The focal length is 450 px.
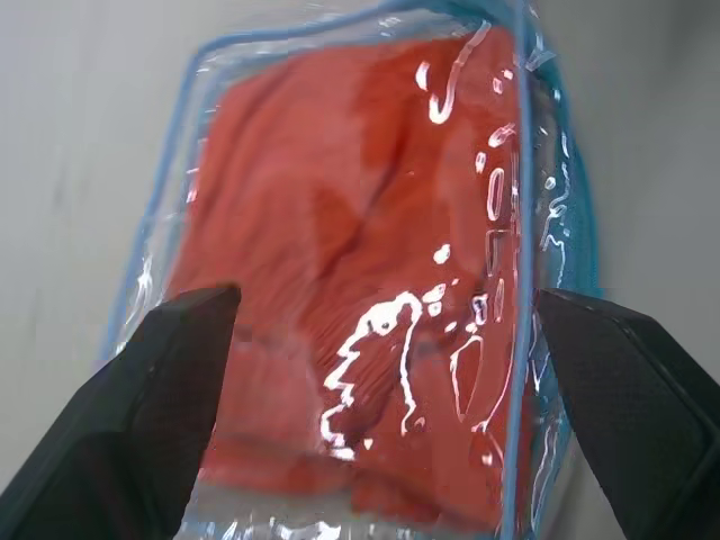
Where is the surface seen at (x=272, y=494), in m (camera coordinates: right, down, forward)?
(-0.025, 0.065, 0.129)

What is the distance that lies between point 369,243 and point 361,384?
0.045m

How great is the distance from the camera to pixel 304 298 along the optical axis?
0.146m

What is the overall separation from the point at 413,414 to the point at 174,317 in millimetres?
74

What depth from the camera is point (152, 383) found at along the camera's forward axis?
62 millimetres

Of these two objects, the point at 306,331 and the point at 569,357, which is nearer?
the point at 569,357

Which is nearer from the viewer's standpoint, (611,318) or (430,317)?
(611,318)

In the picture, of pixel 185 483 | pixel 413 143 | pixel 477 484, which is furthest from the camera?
pixel 413 143

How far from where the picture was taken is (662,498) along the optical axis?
62 mm

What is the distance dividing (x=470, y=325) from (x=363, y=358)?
32 mm

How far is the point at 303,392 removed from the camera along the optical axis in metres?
0.132

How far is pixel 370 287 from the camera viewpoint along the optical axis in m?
0.140

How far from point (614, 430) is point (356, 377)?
73 millimetres

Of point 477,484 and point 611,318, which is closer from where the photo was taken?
point 611,318

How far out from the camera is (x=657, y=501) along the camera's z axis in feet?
0.206

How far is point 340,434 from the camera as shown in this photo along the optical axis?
0.126m

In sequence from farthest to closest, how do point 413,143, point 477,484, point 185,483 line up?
1. point 413,143
2. point 477,484
3. point 185,483

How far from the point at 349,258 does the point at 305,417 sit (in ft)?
0.170

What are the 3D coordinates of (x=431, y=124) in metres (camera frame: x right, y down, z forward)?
(0.025, -0.051, 0.153)

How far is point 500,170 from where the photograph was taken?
13.6 cm

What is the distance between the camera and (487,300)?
0.406 ft

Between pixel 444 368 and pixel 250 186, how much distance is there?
0.094m

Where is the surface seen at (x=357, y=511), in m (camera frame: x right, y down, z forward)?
(-0.001, 0.066, 0.122)
